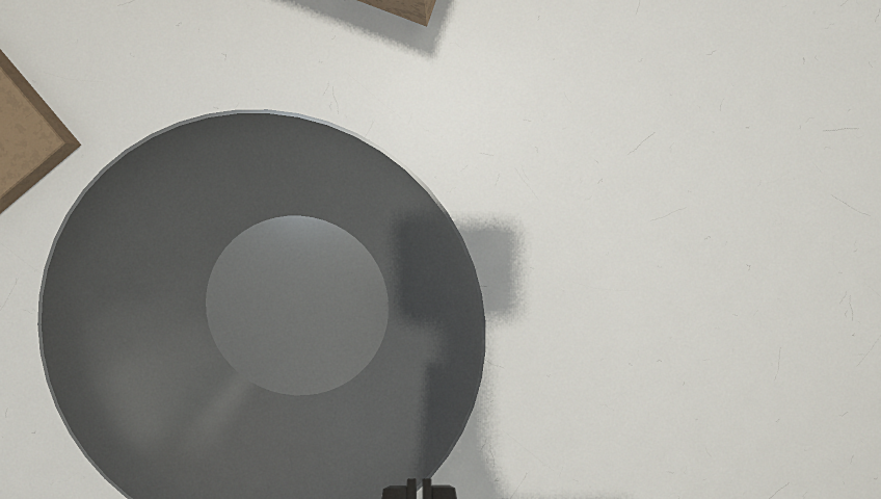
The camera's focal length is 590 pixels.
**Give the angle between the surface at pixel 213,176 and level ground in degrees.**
52

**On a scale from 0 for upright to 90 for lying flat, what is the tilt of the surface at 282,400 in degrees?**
46

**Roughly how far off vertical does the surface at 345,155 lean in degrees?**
33

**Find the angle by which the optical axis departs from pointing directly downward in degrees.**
7

